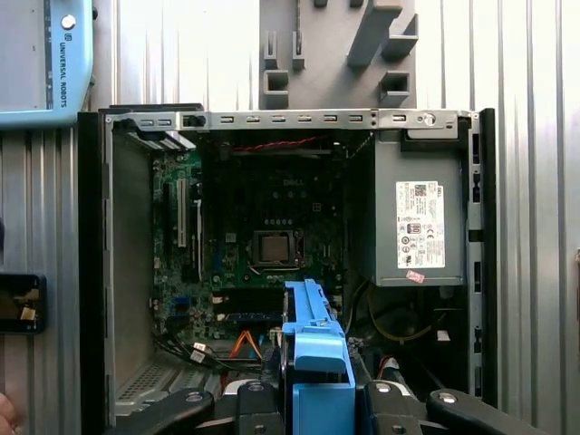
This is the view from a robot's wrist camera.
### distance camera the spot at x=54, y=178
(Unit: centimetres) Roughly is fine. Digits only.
47

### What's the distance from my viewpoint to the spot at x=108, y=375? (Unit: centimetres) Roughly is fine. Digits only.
31

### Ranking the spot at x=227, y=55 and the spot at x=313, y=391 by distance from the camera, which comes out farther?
spot at x=227, y=55

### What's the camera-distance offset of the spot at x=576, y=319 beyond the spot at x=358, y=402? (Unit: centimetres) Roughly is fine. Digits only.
36

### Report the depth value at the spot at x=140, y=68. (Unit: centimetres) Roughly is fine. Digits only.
47

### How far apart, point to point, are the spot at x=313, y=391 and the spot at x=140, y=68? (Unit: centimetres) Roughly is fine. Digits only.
49

